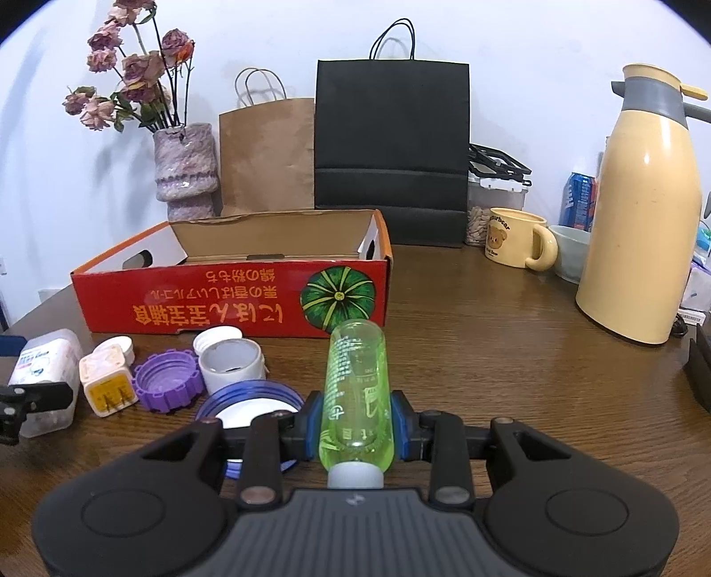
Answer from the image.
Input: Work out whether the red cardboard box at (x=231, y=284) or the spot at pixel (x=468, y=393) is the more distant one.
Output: the red cardboard box at (x=231, y=284)
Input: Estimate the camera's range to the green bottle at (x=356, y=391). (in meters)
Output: 0.128 meters
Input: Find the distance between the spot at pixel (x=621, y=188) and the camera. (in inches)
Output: 9.6 inches
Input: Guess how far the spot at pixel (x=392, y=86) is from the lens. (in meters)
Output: 0.435 meters
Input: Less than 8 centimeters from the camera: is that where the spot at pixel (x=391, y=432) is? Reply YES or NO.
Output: NO
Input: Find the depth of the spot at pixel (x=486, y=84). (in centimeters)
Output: 48.8 centimeters
